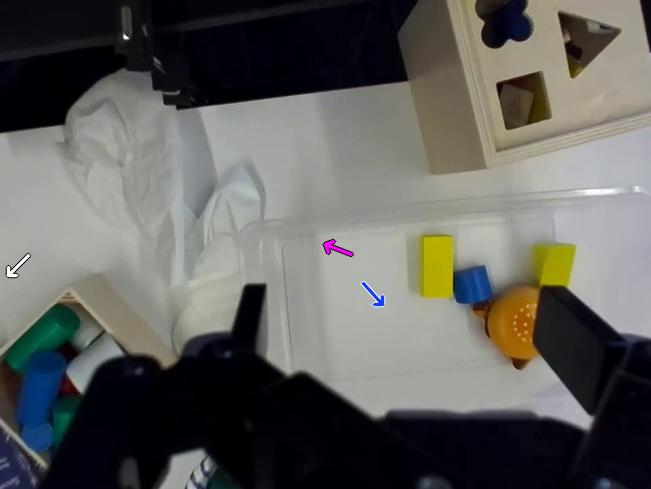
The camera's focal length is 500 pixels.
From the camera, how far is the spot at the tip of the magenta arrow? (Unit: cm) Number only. 49.4
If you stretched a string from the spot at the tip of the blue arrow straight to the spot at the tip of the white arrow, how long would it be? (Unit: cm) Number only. 36.6
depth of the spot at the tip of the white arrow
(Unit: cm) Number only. 47.0
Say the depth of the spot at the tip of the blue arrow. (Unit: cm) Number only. 50.4
